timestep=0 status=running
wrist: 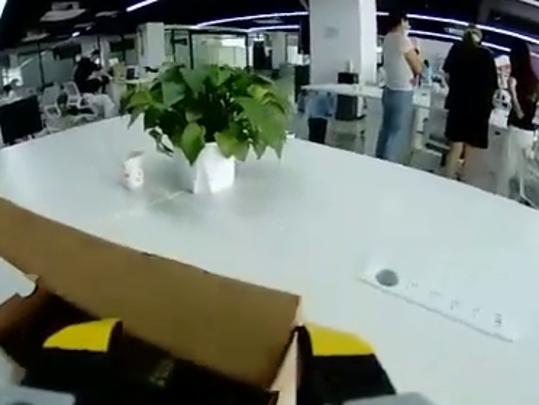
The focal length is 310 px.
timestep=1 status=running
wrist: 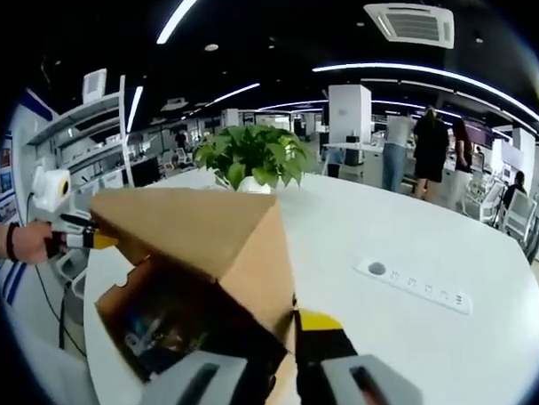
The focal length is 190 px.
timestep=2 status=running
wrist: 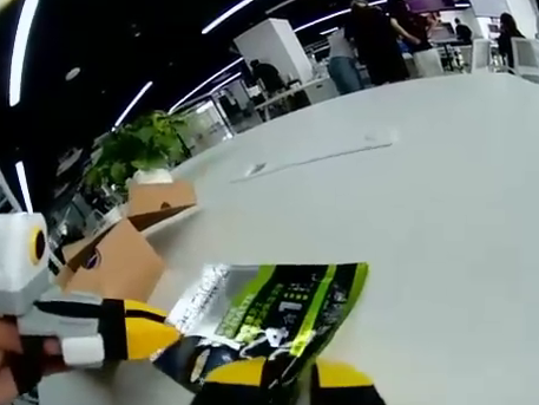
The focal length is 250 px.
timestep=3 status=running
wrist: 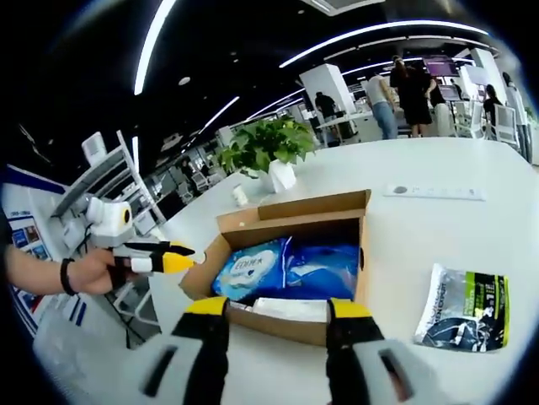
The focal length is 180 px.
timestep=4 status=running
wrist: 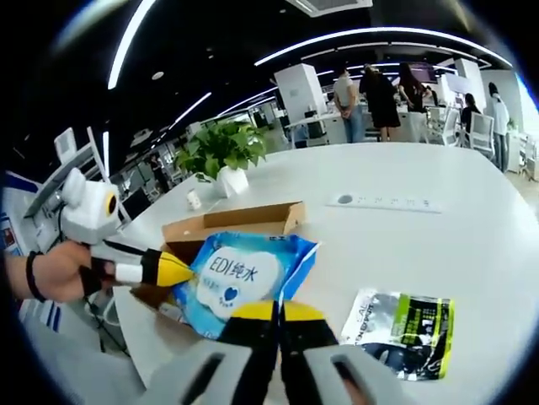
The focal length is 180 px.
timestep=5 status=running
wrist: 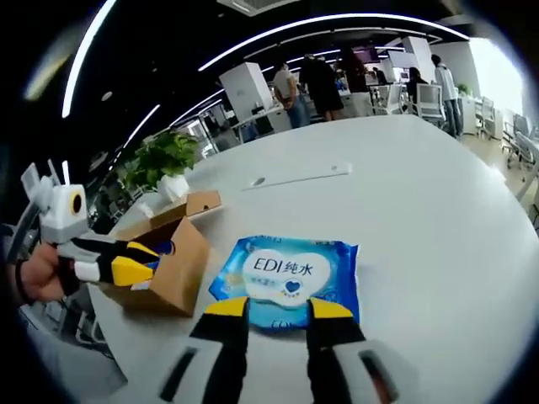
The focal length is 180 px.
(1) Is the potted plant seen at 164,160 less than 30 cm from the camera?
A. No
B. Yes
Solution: A.
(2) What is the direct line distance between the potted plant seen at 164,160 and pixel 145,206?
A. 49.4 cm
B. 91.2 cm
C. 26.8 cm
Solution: C.
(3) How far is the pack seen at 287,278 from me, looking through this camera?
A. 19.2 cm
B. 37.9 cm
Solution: A.
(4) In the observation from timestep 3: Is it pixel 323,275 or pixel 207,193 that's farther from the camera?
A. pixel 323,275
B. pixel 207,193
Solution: B.
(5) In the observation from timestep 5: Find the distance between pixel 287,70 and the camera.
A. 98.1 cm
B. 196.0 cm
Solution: B.
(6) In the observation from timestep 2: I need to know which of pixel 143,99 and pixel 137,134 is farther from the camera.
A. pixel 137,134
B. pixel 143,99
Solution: B.
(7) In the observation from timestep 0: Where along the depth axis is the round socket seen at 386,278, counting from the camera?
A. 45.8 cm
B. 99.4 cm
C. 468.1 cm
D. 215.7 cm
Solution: A.
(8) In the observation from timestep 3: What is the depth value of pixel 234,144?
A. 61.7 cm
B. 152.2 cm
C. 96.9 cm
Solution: A.
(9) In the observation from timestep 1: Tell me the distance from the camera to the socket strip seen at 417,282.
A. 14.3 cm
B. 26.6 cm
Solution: B.
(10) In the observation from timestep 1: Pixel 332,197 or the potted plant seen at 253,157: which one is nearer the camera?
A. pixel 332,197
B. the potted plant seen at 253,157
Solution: B.
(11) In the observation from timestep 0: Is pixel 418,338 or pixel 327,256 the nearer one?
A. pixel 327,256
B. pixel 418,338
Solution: B.
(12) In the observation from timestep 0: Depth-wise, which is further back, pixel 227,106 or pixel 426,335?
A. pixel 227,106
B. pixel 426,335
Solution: A.
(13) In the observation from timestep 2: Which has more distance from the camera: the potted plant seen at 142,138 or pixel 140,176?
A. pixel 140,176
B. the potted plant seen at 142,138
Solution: A.
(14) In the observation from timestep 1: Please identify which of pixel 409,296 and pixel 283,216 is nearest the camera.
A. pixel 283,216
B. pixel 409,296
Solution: B.
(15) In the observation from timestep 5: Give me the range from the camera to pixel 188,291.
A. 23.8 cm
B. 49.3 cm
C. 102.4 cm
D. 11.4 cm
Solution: A.
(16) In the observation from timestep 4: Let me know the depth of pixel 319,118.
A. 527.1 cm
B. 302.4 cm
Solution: B.
